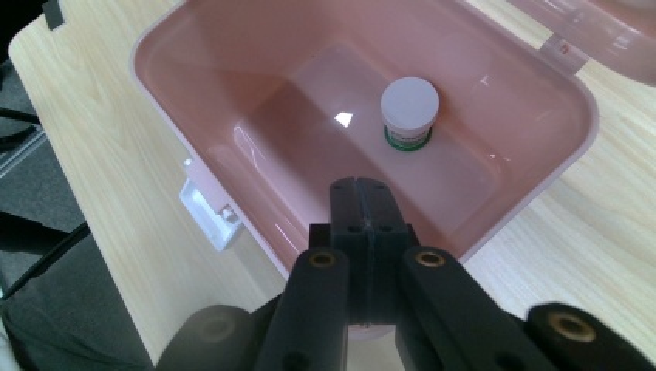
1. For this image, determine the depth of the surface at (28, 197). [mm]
About 1178 mm.
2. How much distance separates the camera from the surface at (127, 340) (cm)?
Its depth is about 38.7 cm.
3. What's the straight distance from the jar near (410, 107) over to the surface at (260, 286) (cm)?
About 18.7 cm.
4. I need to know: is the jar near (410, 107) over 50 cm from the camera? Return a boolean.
False
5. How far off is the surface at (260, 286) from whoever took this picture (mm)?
Its depth is about 283 mm.
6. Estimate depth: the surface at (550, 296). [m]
Estimated at 0.242 m.
